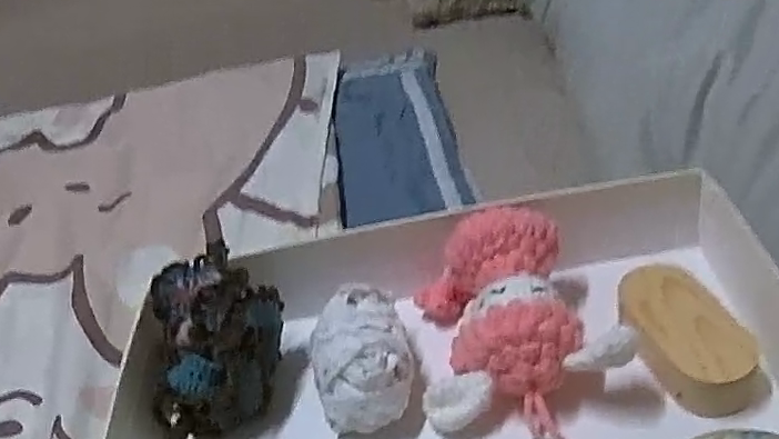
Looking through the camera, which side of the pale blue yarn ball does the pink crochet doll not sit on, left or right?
Left.
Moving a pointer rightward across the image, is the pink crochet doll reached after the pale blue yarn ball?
Yes.
